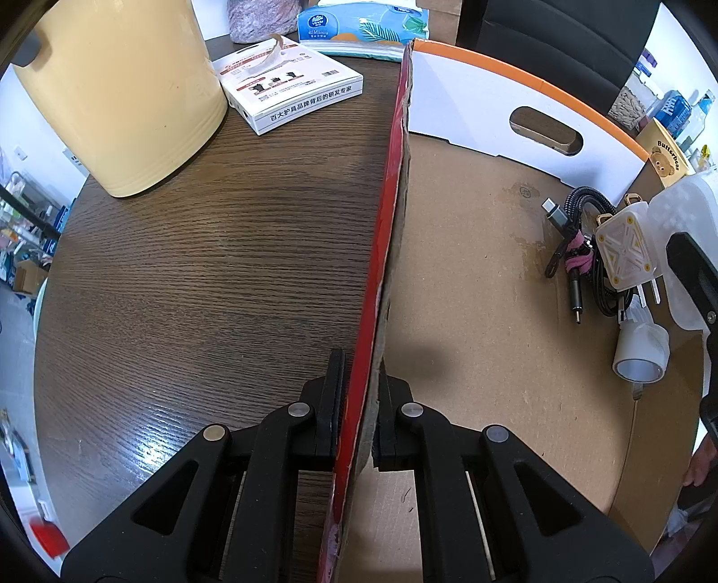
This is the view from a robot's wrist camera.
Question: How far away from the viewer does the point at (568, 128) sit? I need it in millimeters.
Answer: approximately 131 millimeters

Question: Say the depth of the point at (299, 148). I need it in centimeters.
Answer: approximately 16.9 centimeters

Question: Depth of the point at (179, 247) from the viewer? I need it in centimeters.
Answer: approximately 14.5 centimeters

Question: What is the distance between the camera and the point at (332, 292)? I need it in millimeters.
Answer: approximately 138 millimeters

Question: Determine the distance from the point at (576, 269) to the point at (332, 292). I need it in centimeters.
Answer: approximately 15.2 centimeters

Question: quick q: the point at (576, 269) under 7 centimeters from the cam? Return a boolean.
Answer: false

